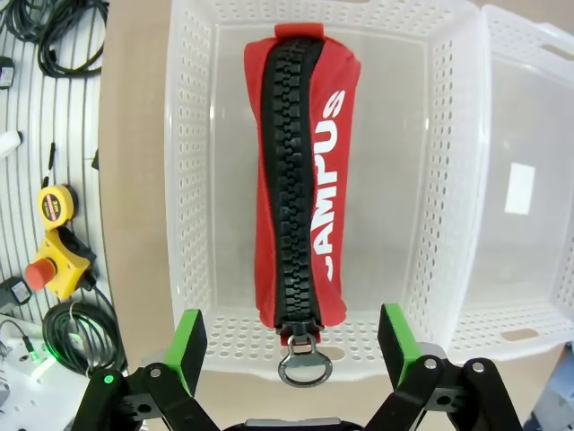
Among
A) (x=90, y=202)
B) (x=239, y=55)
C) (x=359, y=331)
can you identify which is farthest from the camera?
(x=90, y=202)

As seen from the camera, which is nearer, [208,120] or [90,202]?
[208,120]

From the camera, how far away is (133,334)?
1.035 ft

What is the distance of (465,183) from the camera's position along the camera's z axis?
0.213 meters

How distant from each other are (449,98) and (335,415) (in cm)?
35.6

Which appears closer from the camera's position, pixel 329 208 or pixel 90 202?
pixel 329 208

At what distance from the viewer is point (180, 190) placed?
213 mm

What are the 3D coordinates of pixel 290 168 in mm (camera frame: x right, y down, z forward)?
(1, -28, 168)

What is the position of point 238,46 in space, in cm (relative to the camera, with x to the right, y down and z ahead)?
(-4.1, -14.8, 24.4)

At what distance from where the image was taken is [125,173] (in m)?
0.272

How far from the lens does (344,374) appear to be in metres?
0.236

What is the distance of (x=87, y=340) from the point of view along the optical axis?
456mm

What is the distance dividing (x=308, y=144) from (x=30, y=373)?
1.926ft

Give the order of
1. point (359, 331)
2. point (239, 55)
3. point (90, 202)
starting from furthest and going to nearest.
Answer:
point (90, 202) > point (359, 331) > point (239, 55)

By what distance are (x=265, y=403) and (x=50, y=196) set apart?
39.4cm

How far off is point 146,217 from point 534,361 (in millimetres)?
517

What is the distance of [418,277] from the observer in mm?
279

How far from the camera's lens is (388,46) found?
24.3 centimetres

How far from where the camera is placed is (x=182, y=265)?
22.3 cm

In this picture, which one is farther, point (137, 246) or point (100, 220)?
point (100, 220)

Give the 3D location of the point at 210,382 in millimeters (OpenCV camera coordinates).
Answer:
(-86, 180, 329)

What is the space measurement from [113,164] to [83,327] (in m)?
0.335

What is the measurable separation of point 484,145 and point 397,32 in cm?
12.4
